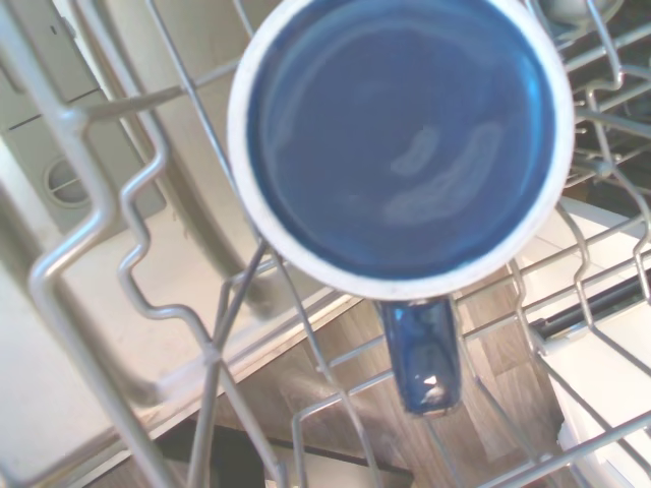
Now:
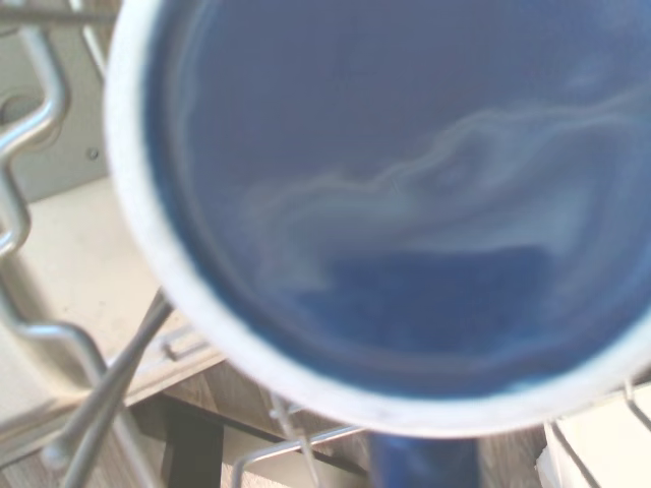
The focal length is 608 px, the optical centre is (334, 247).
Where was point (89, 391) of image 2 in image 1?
[149, 408]
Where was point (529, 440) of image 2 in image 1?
[547, 417]
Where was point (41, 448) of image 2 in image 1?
[113, 466]
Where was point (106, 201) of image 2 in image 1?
hidden
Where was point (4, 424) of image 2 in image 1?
[82, 446]
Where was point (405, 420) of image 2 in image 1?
[406, 289]
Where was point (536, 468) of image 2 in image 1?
[558, 442]
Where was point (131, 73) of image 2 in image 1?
[235, 132]
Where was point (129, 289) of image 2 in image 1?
hidden
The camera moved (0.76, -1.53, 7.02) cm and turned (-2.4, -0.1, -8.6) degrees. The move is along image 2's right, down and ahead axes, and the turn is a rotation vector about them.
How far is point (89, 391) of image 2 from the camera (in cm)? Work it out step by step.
In image 1: (149, 408)
Lens distortion: small
Corrected for the turn = (149, 408) rotated by (2.4, 0.1, 8.6) degrees = (132, 352)
Disparity in x = 132 - 89 = 43 px
Pixels from centre = 132 - 334 = -202 px
Depth = (focal length × move right - pixels from centre × move ahead) / disparity = (608 × 0.76 - (-202) × 7.02) / 43 = (462.08 - (-1418.04)) / 43 = 1880.12 / 43 = 43.7 cm
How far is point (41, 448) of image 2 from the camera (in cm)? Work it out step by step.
In image 1: (113, 466)
Lens distortion: small
Corrected for the turn = (113, 466) rotated by (2.4, 0.1, 8.6) degrees = (89, 403)
Disparity in x = 89 - 41 = 48 px
Pixels from centre = 89 - 334 = -245 px
Depth = (focal length × move right - pixels from centre × move ahead) / disparity = (608 × 0.76 - (-245) × 7.02) / 48 = (462.08 - (-1719.9)) / 48 = 2181.98 / 48 = 45.5 cm
